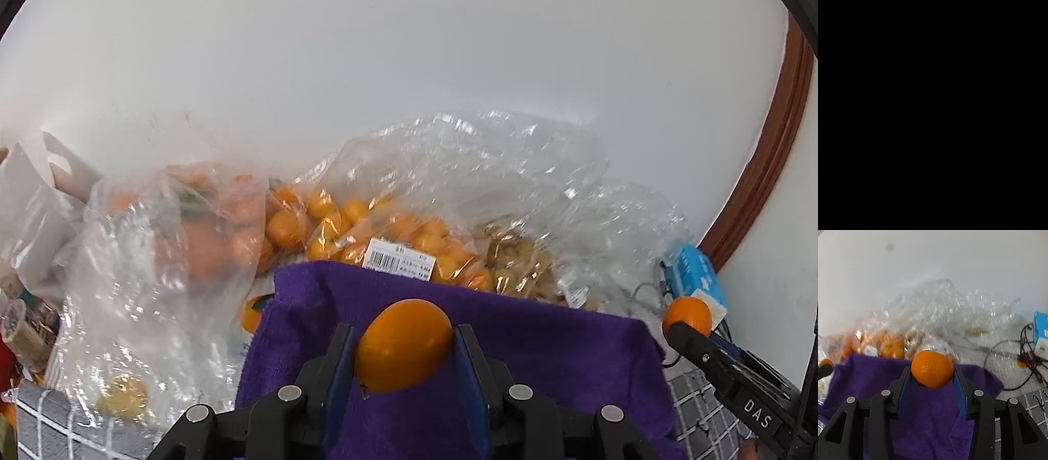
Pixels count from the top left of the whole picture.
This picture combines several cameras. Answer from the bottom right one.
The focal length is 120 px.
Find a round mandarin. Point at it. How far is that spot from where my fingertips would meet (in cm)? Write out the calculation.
Where the fingertips would meet: at (933, 372), depth ~ 12.9 cm
Round mandarin: at (932, 368), depth ~ 10.0 cm
Ahead = object depth - fingertip depth = 10.0 - 12.9 = -2.9 cm
Right of the fingertips ~ -0.1 cm
Down from the fingertips ~ -1.2 cm
Total distance = sqrt(ahead**2 + right**2 + down**2) = sqrt((-2.9)**2 + (-0.1)**2 + (-1.2)**2) = 3.1 cm
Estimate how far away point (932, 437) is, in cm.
14.4
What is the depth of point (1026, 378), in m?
0.18
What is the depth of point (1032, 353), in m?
0.20
